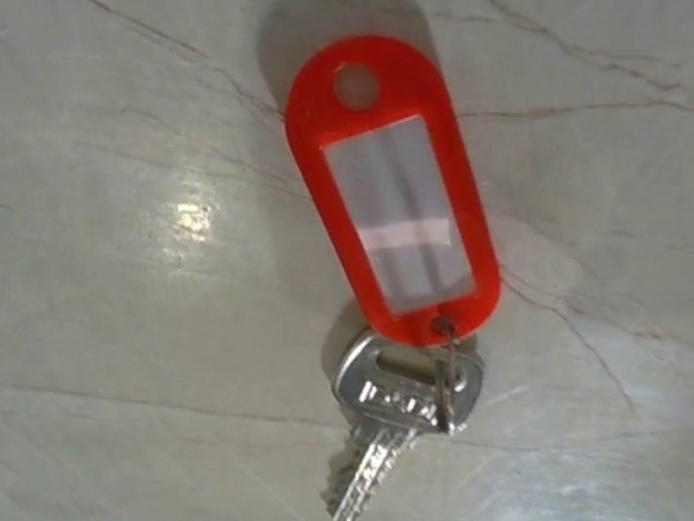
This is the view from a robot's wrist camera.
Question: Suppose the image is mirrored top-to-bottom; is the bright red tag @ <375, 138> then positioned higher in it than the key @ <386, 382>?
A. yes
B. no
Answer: B. no

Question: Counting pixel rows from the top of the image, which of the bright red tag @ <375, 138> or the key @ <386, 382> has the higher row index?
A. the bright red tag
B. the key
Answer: B. the key

